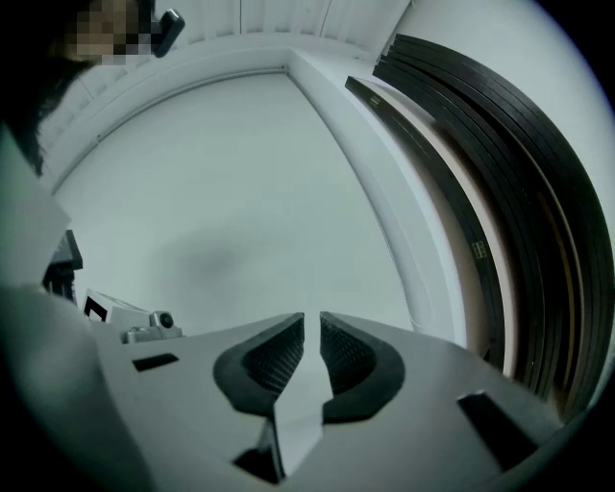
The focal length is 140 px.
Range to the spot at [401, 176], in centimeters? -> 43.4
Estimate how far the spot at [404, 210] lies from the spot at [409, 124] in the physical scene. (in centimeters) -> 31.9
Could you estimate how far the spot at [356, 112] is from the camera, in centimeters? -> 47.9
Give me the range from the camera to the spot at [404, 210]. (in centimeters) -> 47.6
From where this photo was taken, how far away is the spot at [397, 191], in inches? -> 18.7
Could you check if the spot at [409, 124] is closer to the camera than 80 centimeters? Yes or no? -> yes
